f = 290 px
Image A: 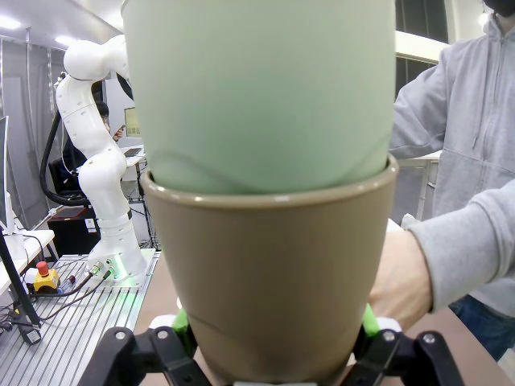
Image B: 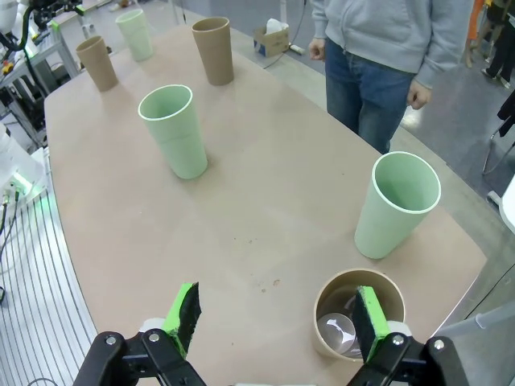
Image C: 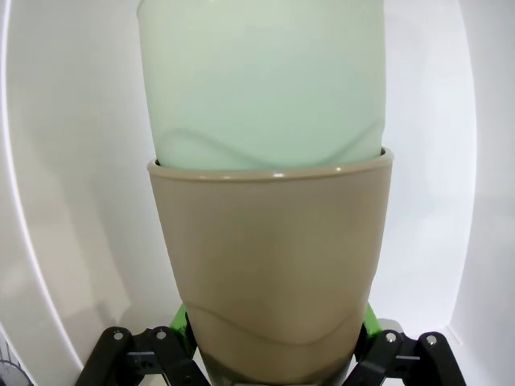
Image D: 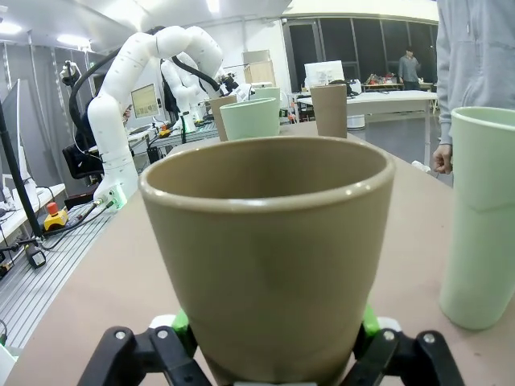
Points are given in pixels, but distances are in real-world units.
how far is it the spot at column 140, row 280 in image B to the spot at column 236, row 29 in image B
306.4 cm.
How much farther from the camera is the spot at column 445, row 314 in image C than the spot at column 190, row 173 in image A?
18.3 cm.
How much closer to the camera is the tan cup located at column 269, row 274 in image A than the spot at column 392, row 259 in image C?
19.5 cm.
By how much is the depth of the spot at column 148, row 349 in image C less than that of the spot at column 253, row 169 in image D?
3.4 cm.
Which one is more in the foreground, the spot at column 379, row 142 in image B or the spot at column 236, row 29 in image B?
The spot at column 379, row 142 in image B.
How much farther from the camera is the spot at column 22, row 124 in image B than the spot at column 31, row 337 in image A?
117.6 cm.
